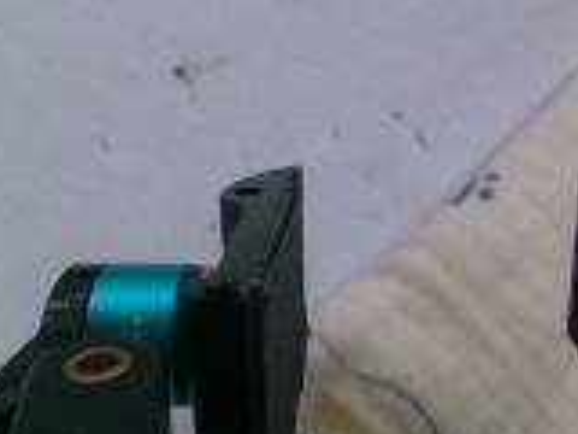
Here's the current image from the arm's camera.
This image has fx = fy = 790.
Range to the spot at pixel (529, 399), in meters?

0.141 meters from the camera.

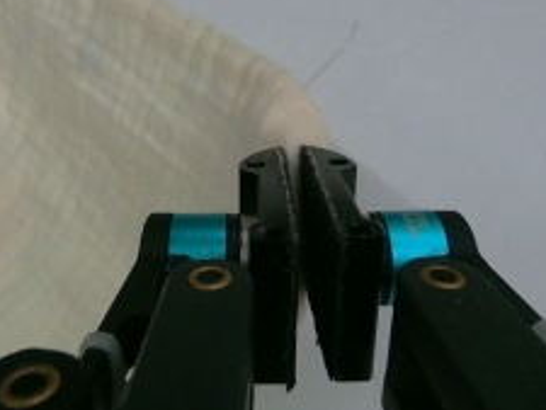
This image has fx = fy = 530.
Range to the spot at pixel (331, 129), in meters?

0.193 meters from the camera.

